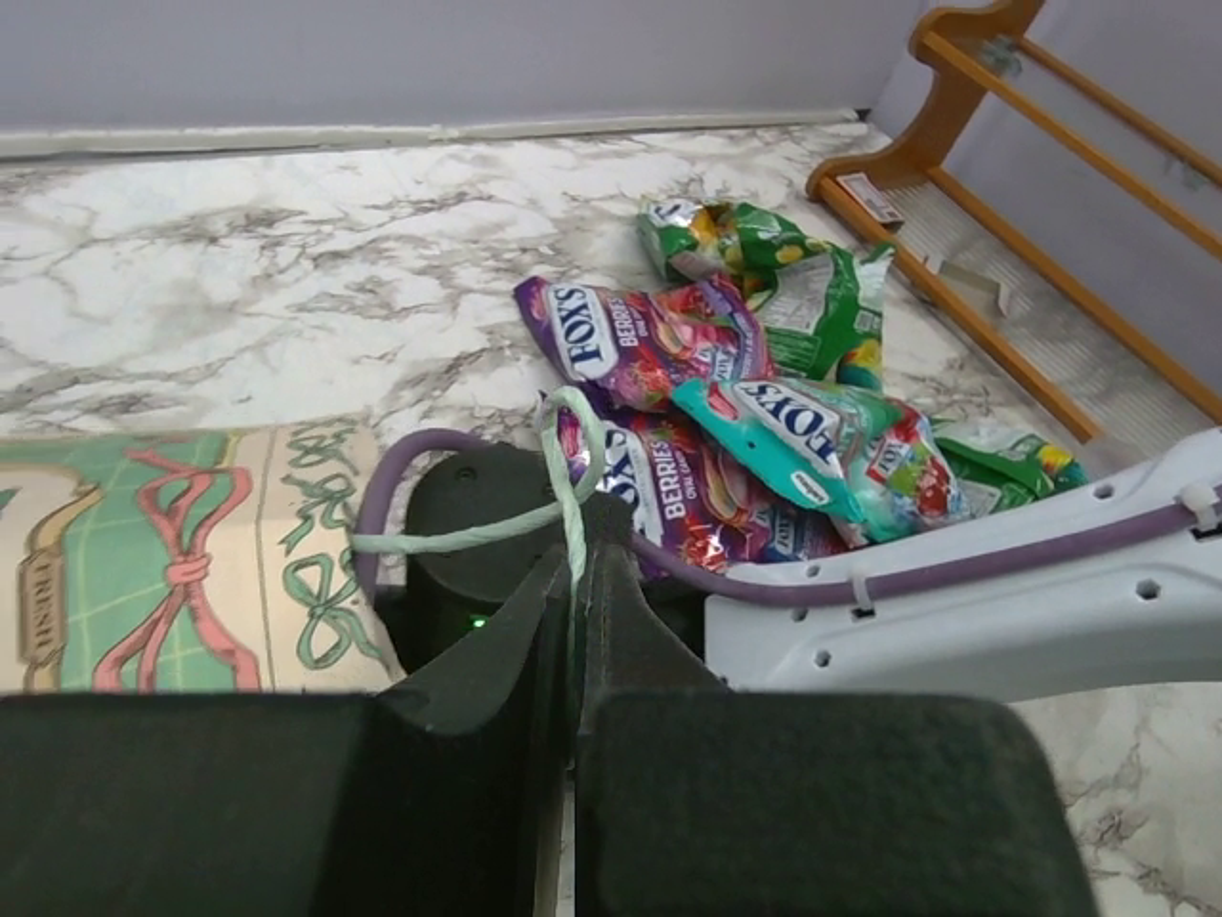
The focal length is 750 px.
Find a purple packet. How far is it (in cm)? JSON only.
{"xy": [625, 344], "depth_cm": 45.3}
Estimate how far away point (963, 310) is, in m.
0.619
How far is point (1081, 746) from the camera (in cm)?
41.0
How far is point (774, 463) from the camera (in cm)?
38.6
